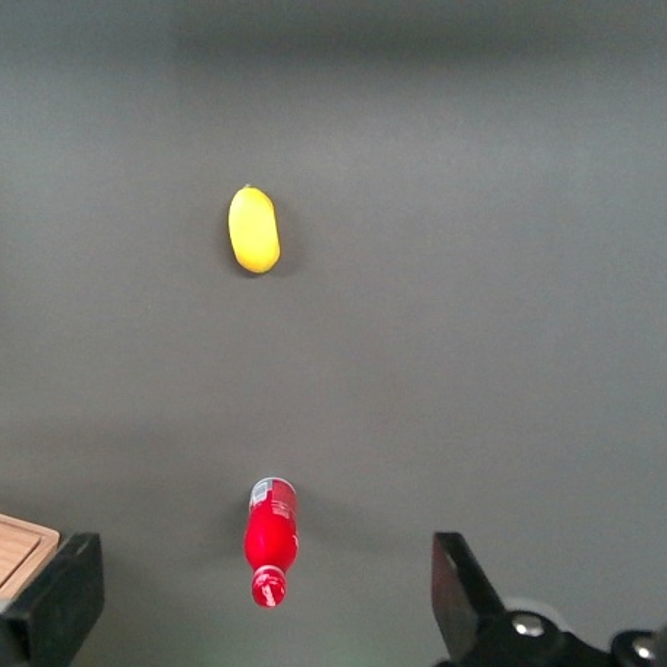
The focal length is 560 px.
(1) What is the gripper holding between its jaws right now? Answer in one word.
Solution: Nothing
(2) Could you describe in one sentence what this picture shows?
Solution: A yellow mango-like object and a red bottle are on a plain grey surface, with dark gripper parts at the bottom corners and the edge of a light wooden item at the lower left.
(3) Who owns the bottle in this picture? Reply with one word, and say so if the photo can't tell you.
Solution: Unknown
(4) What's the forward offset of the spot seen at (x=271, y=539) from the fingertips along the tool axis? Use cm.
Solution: 35.9
